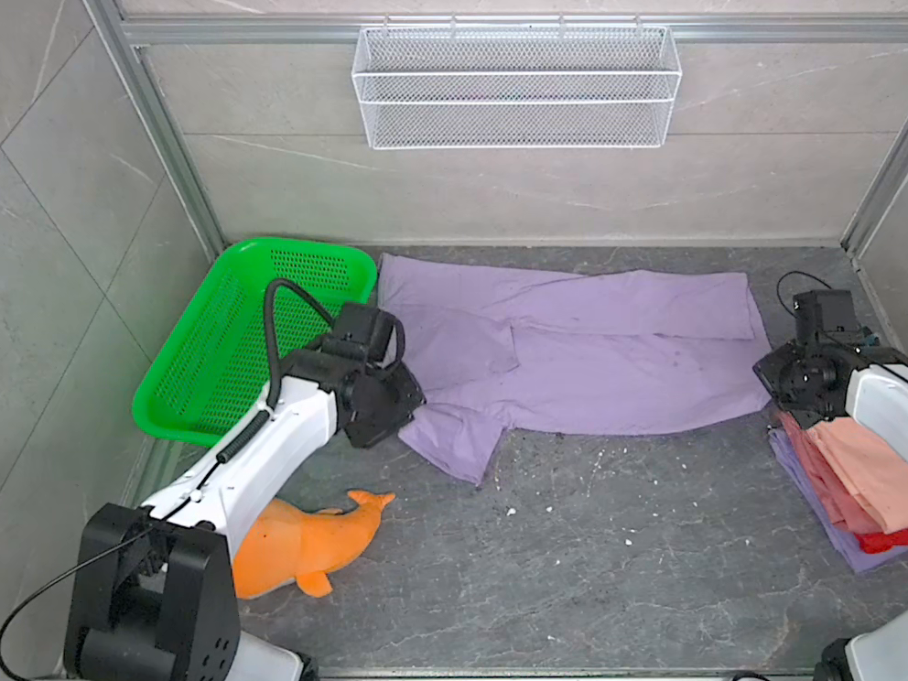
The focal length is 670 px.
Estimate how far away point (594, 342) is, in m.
1.09
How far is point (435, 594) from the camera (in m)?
0.84
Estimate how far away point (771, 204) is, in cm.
119.7
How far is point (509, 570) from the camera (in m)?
0.86
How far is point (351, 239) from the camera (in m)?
1.28
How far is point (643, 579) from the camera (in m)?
0.86
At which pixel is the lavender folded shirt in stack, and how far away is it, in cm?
(865, 566), 85.8 cm
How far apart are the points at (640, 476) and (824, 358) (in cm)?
34.1
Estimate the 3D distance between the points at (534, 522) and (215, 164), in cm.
78.2
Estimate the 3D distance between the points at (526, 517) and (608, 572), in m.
0.13
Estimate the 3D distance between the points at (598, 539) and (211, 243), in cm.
85.7
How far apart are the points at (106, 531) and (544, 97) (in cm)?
70.3
